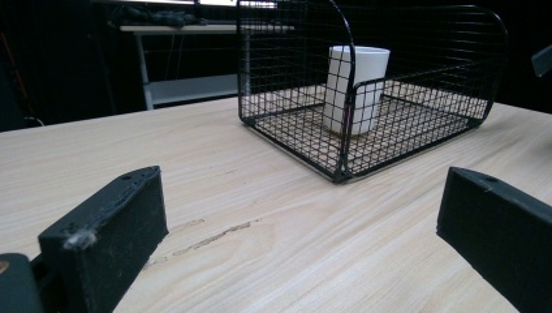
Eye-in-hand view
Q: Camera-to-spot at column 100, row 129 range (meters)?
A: 0.39 metres
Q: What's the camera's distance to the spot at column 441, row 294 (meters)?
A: 0.17 metres
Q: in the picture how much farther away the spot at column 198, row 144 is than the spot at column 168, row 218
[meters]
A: 0.13 metres
